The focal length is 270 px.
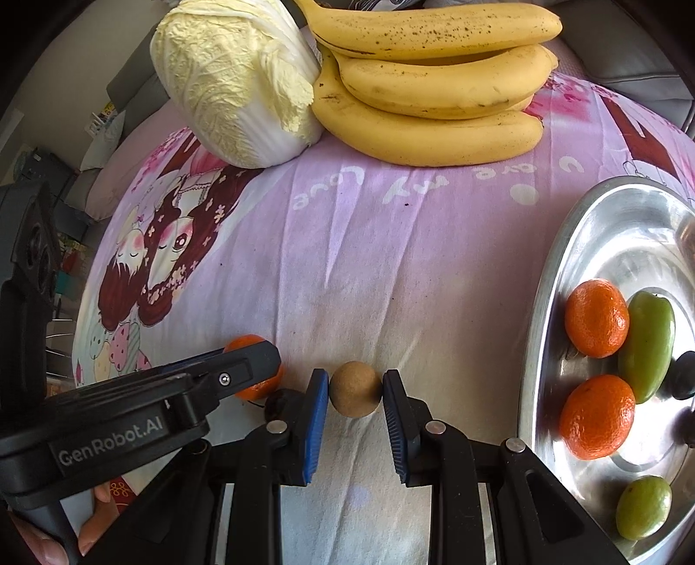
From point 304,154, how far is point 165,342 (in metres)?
0.21

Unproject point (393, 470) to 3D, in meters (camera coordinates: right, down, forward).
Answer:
(0.021, 0.083, 0.116)

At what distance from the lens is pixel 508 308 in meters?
0.12

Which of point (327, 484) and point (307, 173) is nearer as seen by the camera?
point (327, 484)

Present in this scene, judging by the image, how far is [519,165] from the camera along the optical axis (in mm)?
137

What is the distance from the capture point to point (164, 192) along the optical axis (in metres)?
0.27

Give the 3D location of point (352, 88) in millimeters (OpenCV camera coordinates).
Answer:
(0, -138, 128)

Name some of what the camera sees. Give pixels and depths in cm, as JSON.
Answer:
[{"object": "steel tray", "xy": [547, 304], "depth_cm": 8.8}, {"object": "firm tan fruit", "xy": [355, 390], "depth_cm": 11.4}]

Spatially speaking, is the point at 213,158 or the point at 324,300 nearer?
the point at 324,300

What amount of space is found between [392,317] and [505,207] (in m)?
0.10

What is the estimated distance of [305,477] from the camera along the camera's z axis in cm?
6.8

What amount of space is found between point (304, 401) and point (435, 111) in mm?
170

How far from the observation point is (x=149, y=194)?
0.966 feet

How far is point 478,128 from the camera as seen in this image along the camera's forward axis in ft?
0.43

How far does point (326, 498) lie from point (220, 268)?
0.18m

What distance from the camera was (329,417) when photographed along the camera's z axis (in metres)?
0.14

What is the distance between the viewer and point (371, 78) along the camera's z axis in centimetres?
11.8

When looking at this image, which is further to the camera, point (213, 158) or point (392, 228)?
point (213, 158)
